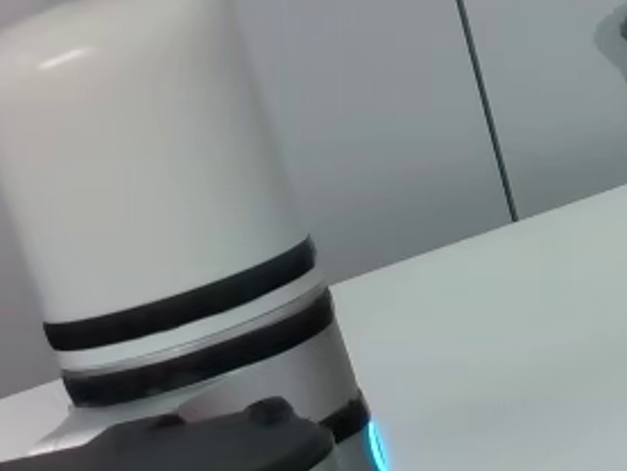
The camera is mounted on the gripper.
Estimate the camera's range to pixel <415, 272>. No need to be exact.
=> 81 centimeters
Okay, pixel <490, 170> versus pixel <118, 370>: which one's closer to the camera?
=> Pixel <118, 370>
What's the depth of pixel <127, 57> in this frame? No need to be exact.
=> 28 centimeters
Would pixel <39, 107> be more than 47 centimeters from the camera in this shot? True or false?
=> False
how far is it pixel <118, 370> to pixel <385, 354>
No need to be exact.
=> 44 centimeters
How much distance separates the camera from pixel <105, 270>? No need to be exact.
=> 29 centimeters
